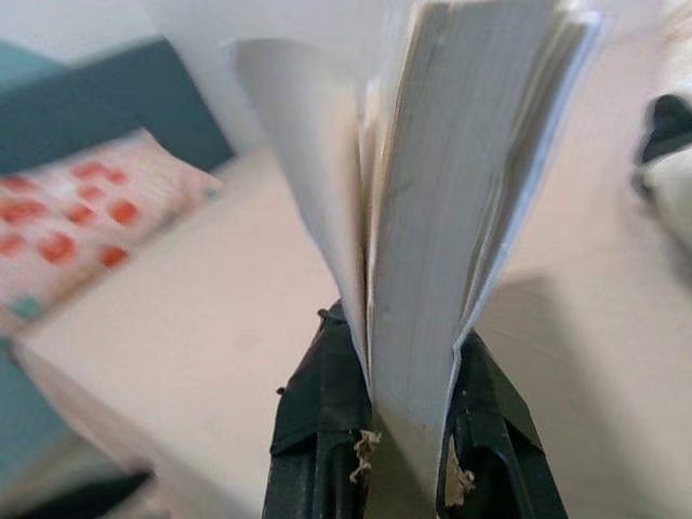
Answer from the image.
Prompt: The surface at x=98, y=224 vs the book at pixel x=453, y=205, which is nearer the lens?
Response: That's the book at pixel x=453, y=205.

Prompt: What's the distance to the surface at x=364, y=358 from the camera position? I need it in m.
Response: Estimated at 0.069 m.

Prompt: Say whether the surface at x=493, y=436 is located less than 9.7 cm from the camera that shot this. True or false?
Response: true

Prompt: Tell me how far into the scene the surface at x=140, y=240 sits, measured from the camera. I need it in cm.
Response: Approximately 100.7 cm.

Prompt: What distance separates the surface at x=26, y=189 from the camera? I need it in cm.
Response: I'd estimate 99.0 cm.

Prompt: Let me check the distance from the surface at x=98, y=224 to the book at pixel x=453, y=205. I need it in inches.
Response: 42.6 in or so.

